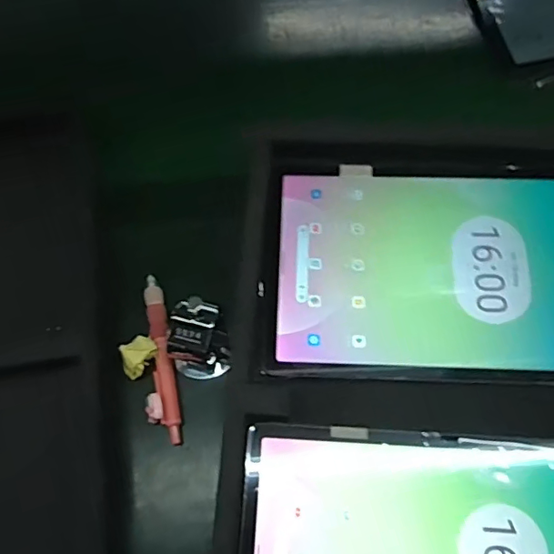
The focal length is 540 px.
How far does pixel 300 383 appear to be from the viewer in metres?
0.36

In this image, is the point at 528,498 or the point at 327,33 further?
the point at 327,33

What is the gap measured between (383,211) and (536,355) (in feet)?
0.48

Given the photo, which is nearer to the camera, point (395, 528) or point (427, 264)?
point (395, 528)

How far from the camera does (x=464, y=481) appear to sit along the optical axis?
0.34 meters

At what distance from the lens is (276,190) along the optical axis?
1.363 feet

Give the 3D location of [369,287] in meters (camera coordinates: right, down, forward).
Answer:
(0.065, 0.010, 0.389)

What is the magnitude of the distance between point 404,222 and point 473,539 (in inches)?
8.65

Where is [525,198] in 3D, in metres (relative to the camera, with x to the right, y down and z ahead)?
(0.186, -0.056, 0.418)

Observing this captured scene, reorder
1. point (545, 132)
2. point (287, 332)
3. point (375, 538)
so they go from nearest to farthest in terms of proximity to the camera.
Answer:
point (375, 538)
point (287, 332)
point (545, 132)

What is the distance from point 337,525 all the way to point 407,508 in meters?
0.05

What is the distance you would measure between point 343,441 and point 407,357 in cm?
7.2

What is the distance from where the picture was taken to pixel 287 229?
0.41 m

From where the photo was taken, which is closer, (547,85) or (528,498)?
(528,498)

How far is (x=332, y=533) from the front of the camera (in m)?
0.33

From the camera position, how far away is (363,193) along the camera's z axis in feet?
1.38

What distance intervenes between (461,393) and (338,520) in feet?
0.38

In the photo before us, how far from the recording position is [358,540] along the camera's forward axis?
0.32 m

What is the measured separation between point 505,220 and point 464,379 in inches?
5.00

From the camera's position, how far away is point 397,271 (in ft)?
1.29

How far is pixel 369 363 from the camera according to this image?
1.199 ft

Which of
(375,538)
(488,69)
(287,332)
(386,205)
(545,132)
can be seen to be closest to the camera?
(375,538)

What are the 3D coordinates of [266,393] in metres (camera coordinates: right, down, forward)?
(-0.008, 0.079, 0.353)
